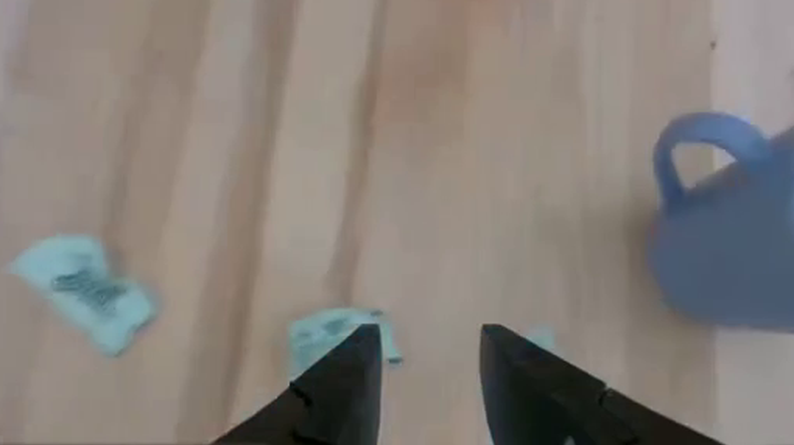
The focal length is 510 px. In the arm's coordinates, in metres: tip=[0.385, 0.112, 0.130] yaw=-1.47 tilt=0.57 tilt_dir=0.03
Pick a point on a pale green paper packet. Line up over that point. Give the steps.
Pale green paper packet: at (101, 302)
Spot straight below the gripper: (388, 357)
Offset right in the image ≈ -0.132 m
Offset up in the image ≈ 0.023 m
Image right, in the arm's axes = (cos(yaw), sin(yaw)) = (cos(-1.47), sin(-1.47)) = (0.101, -0.995)
Image up, in the arm's axes = (-sin(yaw), cos(yaw)) = (0.995, 0.101)
Move = offset right × image right + offset up × image up = -0.132 × (0.101, -0.995) + 0.023 × (0.995, 0.101) = (0.010, 0.134) m
Goal = tip + move = (0.385, 0.112) + (0.010, 0.134) = (0.395, 0.246) m
Length of the move = √(0.010² + 0.134²) = 0.134 m
Lined up already (within 0.02 m)? 0.134 ≥ 0.02, so no
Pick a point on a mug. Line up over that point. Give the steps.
Mug: at (762, 234)
Spot straight below the gripper: (388, 357)
Offset right in the image ≈ 0.129 m
Offset up in the image ≈ 0.042 m
Image right, in the arm's axes = (cos(yaw), sin(yaw)) = (cos(-1.47), sin(-1.47)) = (0.101, -0.995)
Image up, in the arm's axes = (-sin(yaw), cos(yaw)) = (0.995, 0.101)
Move = offset right × image right + offset up × image up = 0.129 × (0.101, -0.995) + 0.042 × (0.995, 0.101) = (0.055, -0.124) m
Goal = tip + move = (0.385, 0.112) + (0.055, -0.124) = (0.440, -0.012) m
Length of the move = √(0.055² + (-0.124)²) = 0.136 m
Lined up already (within 0.02 m)? 0.136 ≥ 0.02, so no
